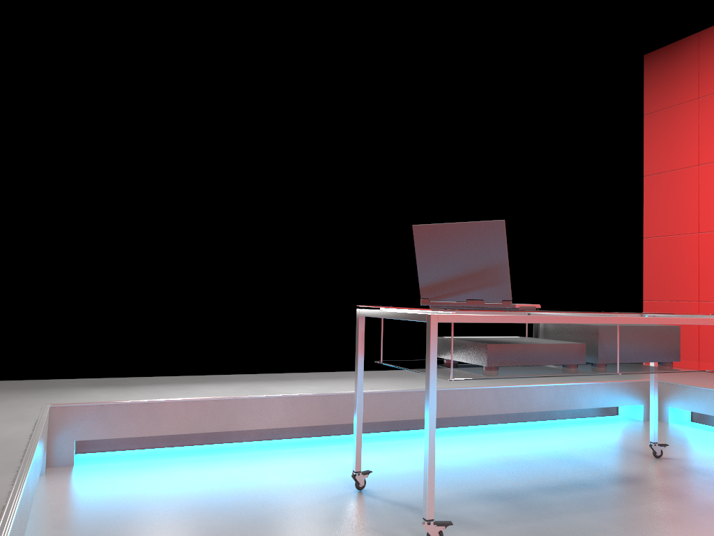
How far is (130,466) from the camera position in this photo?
100 inches

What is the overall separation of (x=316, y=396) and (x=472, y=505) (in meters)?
1.02

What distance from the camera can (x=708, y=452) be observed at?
3.04 meters

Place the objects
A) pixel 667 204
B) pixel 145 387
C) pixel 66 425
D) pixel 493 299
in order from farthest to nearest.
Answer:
pixel 667 204
pixel 145 387
pixel 66 425
pixel 493 299

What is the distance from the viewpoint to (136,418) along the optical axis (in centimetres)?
264

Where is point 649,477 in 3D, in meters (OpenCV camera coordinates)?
(1.22, 0.87, 2.59)

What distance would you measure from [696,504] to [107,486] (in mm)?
2156

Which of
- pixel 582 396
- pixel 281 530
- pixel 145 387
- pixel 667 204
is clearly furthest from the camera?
pixel 667 204

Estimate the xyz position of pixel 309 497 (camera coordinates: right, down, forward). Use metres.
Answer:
(-0.17, 0.82, 2.21)

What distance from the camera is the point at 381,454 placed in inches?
112

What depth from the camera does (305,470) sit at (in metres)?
2.55

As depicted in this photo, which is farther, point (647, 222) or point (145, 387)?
point (647, 222)

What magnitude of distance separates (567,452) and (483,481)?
72cm

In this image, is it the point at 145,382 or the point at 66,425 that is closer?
the point at 66,425

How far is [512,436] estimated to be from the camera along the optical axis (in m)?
3.30

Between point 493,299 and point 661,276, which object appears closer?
point 493,299

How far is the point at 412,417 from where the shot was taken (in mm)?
3176

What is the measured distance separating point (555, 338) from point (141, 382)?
6.77 ft

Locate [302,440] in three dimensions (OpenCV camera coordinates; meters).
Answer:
(-0.27, 0.86, 3.09)

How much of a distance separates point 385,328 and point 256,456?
1487 millimetres

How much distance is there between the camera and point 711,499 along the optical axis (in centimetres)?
231

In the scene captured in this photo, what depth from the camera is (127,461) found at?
262cm

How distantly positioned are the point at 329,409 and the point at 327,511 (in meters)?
0.94
